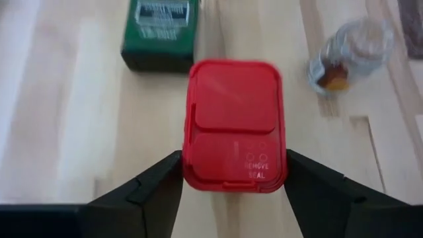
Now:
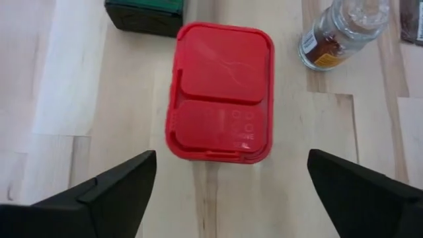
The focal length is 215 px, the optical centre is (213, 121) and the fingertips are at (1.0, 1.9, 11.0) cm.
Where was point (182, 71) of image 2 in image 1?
[195, 106]
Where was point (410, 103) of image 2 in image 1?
out of view
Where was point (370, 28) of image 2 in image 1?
[376, 55]
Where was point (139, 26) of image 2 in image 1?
[153, 68]
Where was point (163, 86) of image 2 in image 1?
[178, 122]
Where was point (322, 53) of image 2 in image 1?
[331, 79]
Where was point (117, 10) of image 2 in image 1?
[132, 57]
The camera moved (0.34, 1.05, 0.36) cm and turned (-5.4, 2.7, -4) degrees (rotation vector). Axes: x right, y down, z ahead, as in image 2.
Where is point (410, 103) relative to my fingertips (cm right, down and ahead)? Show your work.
Same point in image 1: out of view, so can't triangulate
Depth by eye ≈ 19.5 cm
Right of the camera ≈ 18.1 cm
Down from the camera ≈ -1.6 cm
Offset = (right, down, depth) − fingertips = (18.1, -1.6, 19.5) − (1.0, 1.9, 11.0) = (17.1, -3.5, 8.5) cm
If I closed now, would that point be between the fingertips? no
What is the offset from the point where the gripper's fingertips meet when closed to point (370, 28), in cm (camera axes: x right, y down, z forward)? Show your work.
Same point in image 1: (376, 55)
Lens distortion: small
Without the rotation = (376, 55) rotated by (5.4, -2.7, 4) degrees = (370, 46)
Disparity in y = 46 − 28 = 18 px
Pixels from centre = 46 − 121 = -75 px
Depth = (focal length × move down − pixels from centre × move ahead) ÷ disparity = (215 × 1.05 − (-75) × 0.36) ÷ 18 = (225.75 − (-27)) ÷ 18 = 252.75 ÷ 18 = 14.0 cm
Right of the camera ≈ 10.4 cm
Down from the camera ≈ -6.2 cm
Offset = (right, down, depth) − fingertips = (10.4, -6.2, 14.0) − (1.0, 1.9, 11.0) = (9.4, -8.1, 3.0) cm
If I closed now, would that point be between the fingertips? no
